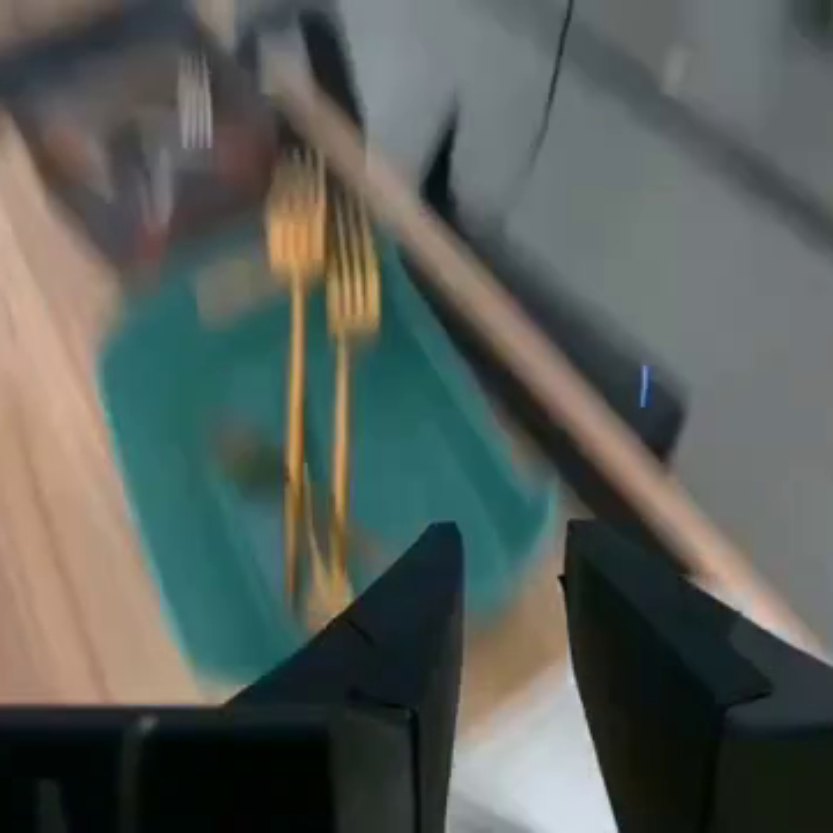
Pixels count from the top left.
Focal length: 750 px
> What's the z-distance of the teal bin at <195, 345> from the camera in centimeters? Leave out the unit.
35.9
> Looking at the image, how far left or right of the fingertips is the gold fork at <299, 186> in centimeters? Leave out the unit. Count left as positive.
+8.5
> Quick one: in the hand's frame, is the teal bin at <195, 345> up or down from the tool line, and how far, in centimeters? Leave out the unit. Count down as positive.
+3.7
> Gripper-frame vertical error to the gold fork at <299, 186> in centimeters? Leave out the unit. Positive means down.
-3.4
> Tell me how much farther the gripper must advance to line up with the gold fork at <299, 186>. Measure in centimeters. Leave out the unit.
28.5
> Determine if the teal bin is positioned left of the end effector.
Yes
